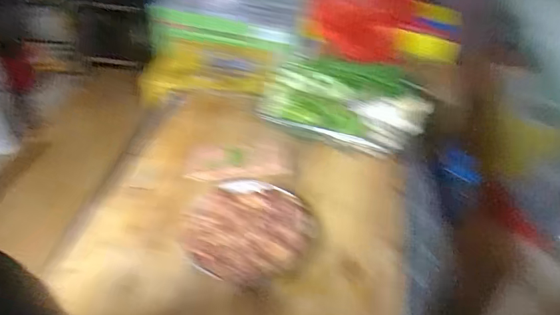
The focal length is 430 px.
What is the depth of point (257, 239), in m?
0.594
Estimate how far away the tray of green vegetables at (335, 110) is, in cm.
80.3
